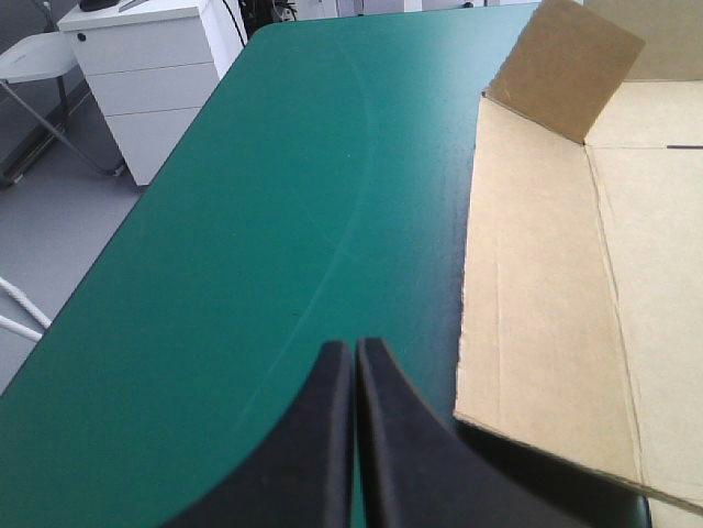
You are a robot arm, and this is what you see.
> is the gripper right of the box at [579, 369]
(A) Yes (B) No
B
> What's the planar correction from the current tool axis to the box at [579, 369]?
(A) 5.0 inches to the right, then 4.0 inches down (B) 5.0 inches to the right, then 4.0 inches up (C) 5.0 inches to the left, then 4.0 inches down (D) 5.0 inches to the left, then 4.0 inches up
A
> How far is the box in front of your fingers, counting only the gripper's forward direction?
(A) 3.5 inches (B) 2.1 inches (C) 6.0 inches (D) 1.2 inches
C
